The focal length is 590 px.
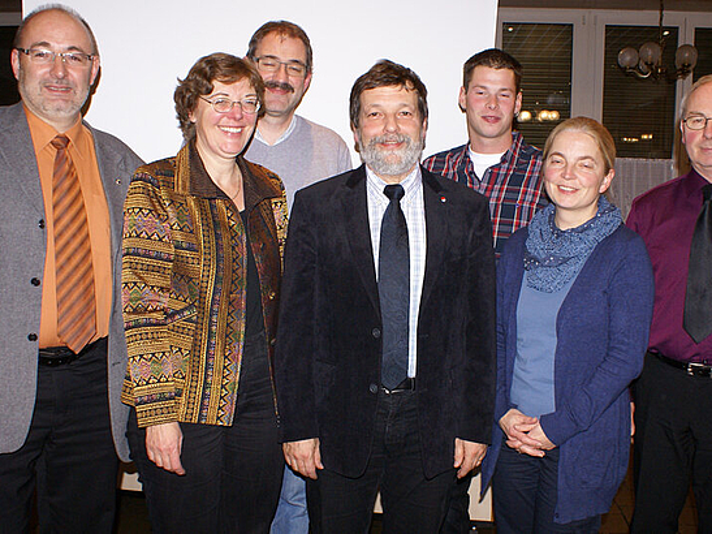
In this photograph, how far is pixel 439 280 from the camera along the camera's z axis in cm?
185

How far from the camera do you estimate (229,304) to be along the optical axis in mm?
1838

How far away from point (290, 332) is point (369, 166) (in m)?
0.61

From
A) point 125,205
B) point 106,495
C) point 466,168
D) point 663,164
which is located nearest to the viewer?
point 125,205

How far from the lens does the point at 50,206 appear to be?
1934 mm

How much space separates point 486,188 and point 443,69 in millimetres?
799

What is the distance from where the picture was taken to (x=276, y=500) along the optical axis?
79.6 inches

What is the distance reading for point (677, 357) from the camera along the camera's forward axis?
219 cm

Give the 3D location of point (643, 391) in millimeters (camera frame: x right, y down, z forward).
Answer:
(1111, 480, 2289)

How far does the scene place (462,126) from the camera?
294 centimetres

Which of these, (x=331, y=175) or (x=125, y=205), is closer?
(x=125, y=205)

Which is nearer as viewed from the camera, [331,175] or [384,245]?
[384,245]

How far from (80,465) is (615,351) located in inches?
71.4

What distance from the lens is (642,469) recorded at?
225 centimetres

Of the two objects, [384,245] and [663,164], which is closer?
[384,245]

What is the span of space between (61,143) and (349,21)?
158 cm

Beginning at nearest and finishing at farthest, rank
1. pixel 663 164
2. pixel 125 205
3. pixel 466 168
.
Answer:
pixel 125 205 → pixel 466 168 → pixel 663 164

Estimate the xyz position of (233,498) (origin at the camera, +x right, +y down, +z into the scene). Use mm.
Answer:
(-398, 751, 1923)

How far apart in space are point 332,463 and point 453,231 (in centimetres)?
83

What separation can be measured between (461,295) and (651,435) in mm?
999

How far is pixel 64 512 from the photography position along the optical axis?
2040mm

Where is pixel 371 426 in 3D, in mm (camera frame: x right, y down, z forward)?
(49, 497, 1845)

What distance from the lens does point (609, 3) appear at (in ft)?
23.8
